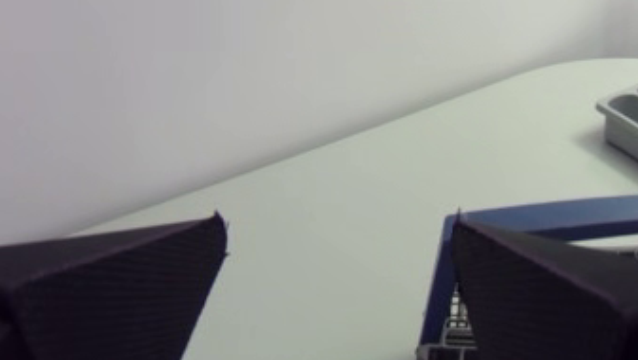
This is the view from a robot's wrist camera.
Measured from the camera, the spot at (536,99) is 0.65 m away.
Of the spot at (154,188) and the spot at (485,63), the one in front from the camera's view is the spot at (154,188).
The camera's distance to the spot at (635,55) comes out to 0.94 m.
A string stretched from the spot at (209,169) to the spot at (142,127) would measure 0.11 m.
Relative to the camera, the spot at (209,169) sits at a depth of 0.59 m.
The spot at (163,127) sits 0.54 m from the camera.
